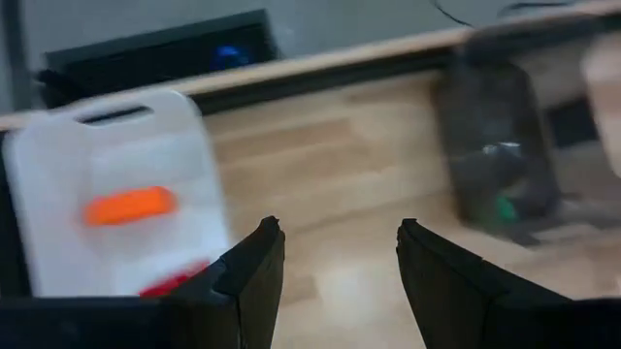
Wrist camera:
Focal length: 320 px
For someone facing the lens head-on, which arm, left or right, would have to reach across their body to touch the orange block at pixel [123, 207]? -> left
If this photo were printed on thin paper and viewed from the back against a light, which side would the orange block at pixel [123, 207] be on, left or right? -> right
